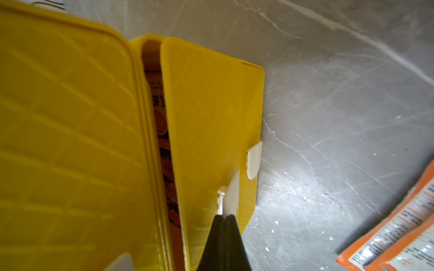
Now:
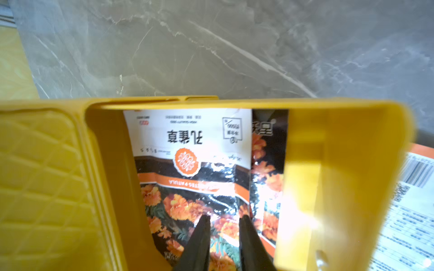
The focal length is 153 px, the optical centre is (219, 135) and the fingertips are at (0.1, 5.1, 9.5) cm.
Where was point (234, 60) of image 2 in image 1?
[288, 21]
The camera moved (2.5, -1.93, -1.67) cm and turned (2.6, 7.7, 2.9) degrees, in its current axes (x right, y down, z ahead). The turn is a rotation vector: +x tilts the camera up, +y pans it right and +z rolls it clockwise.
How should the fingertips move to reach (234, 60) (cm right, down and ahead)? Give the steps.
In image 1: (288, 21)
Lens distortion: small
With the camera's turn undone = (288, 21) rotated by (-2.6, -7.7, -2.9) degrees = (258, 34)
Parallax in y = 34 - 60 = -26 px
Pixels from centre = 34 - 135 = -101 px
Depth = (focal length × move down - pixels from centre × move ahead) / parallax = (153 × (-1.93) - (-101) × (-1.67)) / (-26) = (-295.29 - 168.67) / (-26) = -463.96 / (-26) = 17.8 cm
Right of the camera ≈ 1.8 cm
Down from the camera ≈ -8.2 cm
Offset = (right, down, depth) - fingertips = (1.8, -8.2, 17.8) - (0.1, 5.1, 9.5) = (1.7, -13.3, 8.3) cm
Between the fingers? no
